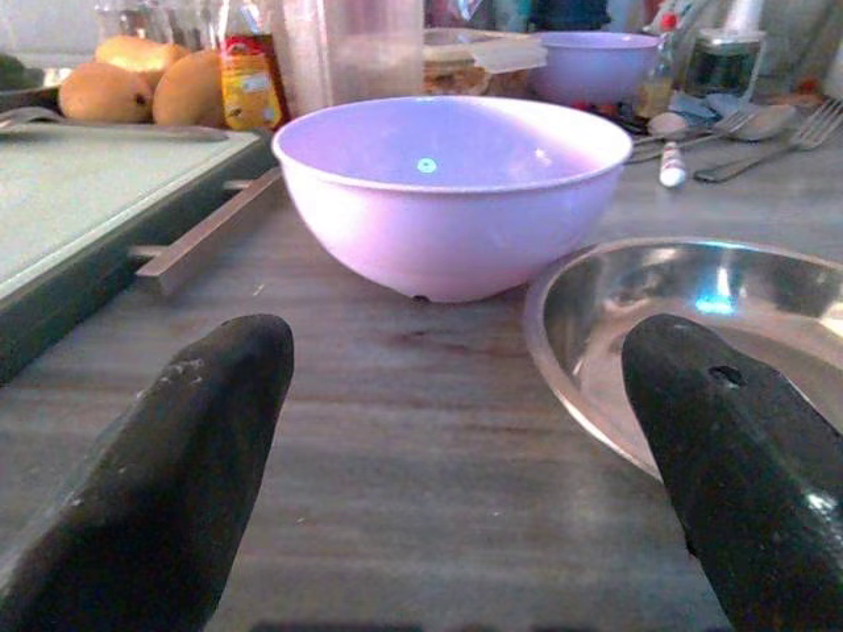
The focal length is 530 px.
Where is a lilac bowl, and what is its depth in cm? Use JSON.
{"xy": [445, 198], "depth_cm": 16.1}
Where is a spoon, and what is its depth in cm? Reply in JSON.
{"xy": [16, 117], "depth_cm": 37.6}
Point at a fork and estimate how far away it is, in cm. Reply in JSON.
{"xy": [812, 134], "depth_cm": 43.0}
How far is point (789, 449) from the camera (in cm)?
6.0
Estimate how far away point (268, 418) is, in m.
0.09
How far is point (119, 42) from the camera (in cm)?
45.6
